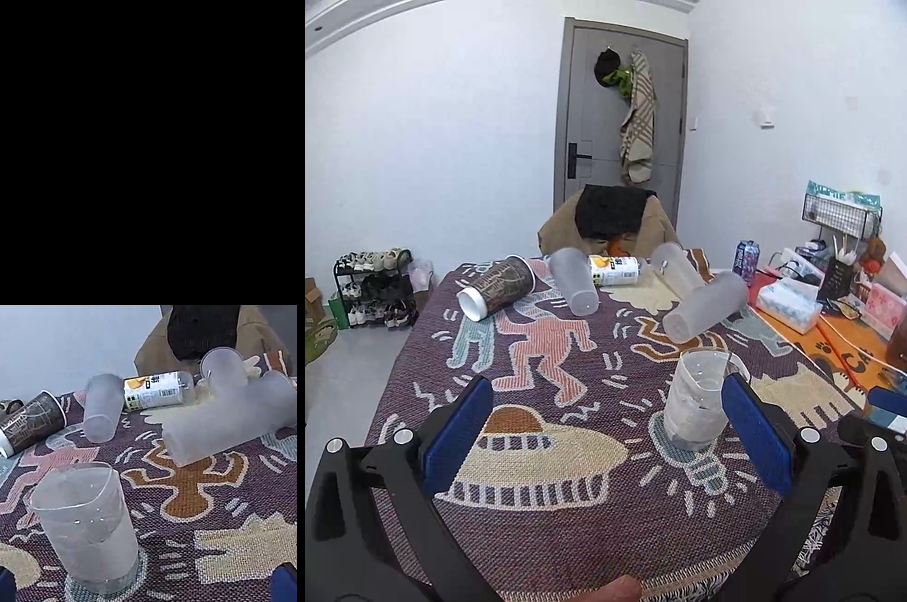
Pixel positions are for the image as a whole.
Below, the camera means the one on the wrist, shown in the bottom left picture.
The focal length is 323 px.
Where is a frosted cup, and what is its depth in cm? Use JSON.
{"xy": [234, 424], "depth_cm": 40.3}
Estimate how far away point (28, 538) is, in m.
0.358
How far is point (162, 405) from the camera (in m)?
0.609
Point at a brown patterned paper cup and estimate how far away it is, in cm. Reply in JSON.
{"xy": [29, 424], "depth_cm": 57.8}
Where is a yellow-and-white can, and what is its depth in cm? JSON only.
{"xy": [158, 390], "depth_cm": 59.0}
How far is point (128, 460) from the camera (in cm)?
47.2
